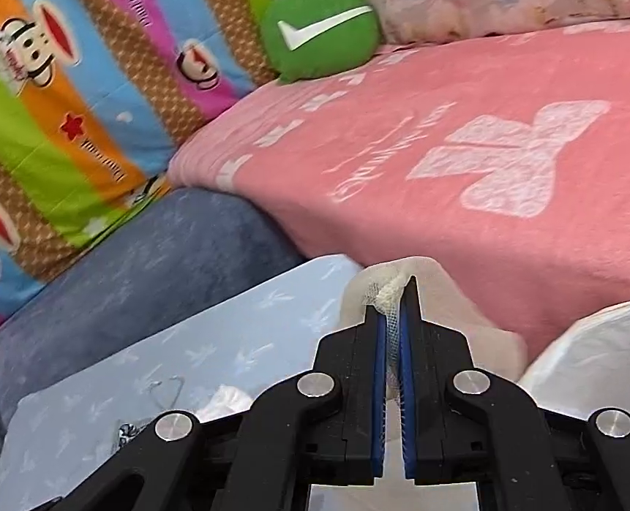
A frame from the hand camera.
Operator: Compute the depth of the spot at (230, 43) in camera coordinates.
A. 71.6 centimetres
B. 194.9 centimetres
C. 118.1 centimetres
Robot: C
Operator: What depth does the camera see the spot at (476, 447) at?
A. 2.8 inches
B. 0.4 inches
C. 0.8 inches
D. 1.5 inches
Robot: A
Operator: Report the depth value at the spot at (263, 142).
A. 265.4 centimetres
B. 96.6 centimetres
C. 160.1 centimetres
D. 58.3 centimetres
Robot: B
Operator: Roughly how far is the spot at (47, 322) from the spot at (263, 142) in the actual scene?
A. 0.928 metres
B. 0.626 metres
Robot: B
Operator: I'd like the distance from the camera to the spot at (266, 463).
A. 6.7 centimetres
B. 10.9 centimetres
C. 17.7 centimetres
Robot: A
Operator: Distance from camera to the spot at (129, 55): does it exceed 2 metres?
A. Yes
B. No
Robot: B
